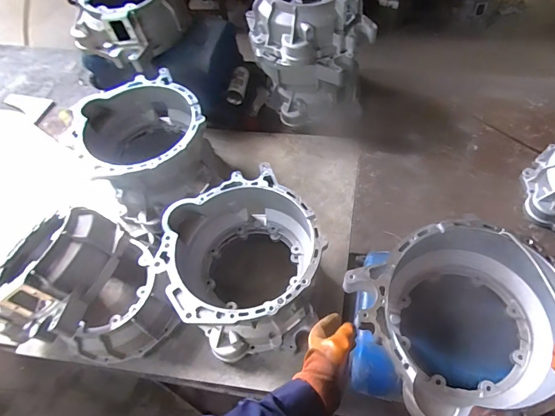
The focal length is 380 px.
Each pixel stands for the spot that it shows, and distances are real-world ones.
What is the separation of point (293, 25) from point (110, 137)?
0.602m

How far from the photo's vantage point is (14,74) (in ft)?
5.458

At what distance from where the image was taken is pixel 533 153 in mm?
1134

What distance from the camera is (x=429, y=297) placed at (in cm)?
71.9

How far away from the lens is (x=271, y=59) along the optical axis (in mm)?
1147

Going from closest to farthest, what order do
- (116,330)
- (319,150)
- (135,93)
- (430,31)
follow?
1. (116,330)
2. (135,93)
3. (319,150)
4. (430,31)

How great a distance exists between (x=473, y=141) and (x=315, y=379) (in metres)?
1.033

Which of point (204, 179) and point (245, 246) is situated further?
point (204, 179)

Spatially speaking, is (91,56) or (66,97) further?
(66,97)

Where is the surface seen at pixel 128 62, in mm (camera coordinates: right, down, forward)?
(-434, -426, 1203)

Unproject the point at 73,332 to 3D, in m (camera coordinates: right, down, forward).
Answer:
(-0.435, 0.271, 0.832)

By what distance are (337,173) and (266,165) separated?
0.367 meters

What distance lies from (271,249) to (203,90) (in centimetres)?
58.7

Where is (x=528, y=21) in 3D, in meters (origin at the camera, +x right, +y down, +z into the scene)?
(1.553, -1.145, 2.293)

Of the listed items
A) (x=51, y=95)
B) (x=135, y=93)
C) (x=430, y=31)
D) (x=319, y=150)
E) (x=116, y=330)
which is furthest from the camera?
(x=430, y=31)

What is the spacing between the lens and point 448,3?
7.637ft

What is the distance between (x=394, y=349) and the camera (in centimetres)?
53.3

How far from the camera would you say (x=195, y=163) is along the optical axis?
105.4 cm

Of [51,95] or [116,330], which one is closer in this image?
[116,330]

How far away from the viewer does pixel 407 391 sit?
1.645 ft

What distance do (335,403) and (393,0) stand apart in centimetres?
248.6

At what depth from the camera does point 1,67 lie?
1.626m

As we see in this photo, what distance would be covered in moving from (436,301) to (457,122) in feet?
2.523
